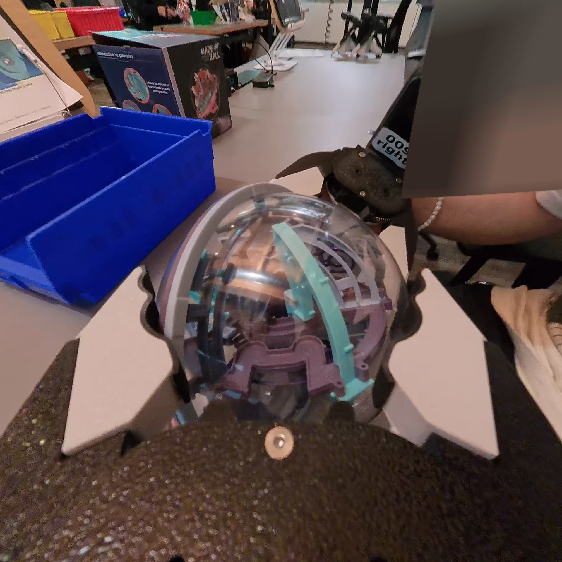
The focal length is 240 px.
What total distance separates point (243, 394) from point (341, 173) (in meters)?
0.188

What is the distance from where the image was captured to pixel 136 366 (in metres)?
0.070

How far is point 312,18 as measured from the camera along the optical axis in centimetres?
467.3

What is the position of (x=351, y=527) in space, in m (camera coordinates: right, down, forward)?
(0.012, 0.041, 0.040)

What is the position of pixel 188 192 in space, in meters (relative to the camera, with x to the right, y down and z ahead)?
(-0.137, -0.132, 0.350)

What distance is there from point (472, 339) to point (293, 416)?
0.077 m

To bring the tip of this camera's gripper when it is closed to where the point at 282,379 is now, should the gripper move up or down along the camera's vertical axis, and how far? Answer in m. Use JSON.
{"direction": "down", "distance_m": 0.057}

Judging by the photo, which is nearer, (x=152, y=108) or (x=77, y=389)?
(x=77, y=389)

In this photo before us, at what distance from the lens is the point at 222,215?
11.8cm

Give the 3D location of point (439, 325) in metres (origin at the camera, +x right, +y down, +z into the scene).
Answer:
(0.057, 0.016, 0.085)

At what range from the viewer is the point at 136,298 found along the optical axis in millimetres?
97

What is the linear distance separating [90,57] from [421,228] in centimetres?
231.8

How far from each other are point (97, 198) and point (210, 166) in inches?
7.90

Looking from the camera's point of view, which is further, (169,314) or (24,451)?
(169,314)

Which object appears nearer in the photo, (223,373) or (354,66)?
(223,373)

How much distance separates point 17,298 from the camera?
0.885 feet

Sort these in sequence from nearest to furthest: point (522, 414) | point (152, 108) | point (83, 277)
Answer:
point (522, 414) < point (83, 277) < point (152, 108)

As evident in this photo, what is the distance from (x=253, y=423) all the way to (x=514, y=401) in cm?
6.8

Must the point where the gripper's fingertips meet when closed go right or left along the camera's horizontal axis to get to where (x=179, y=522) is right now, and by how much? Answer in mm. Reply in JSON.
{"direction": "left", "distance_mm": 17}

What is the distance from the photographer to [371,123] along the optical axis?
0.641 meters

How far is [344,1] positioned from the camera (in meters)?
4.528

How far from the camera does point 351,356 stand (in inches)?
4.04

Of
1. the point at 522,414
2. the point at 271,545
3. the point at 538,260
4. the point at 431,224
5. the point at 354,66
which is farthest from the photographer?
the point at 354,66

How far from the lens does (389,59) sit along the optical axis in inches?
49.39

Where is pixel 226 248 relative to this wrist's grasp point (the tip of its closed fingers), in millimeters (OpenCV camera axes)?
(-25, -1, -43)

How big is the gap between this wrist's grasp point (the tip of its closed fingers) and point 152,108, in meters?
0.535

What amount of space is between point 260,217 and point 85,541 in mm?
113
